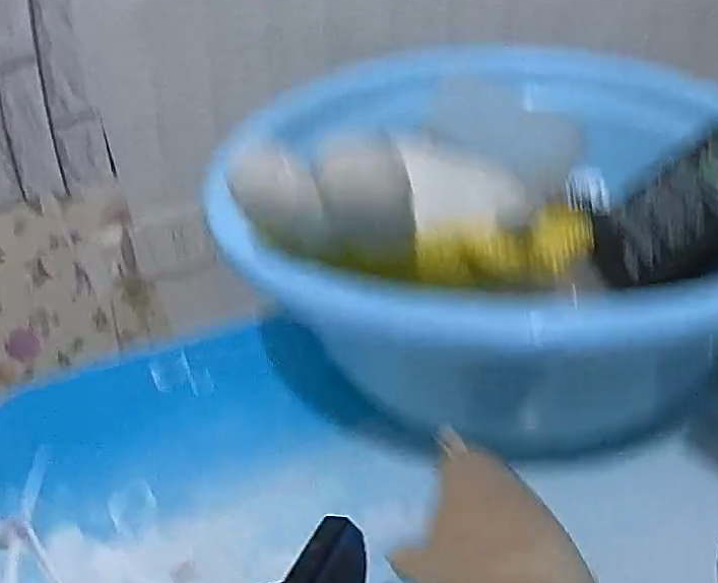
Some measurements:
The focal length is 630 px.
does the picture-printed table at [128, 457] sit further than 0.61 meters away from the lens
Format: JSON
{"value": false}
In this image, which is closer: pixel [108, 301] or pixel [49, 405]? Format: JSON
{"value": "pixel [49, 405]"}
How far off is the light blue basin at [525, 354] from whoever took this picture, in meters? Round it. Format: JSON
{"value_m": 0.14}
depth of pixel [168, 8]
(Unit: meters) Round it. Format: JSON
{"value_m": 0.67}
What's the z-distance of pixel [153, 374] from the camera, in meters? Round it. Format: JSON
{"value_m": 0.30}
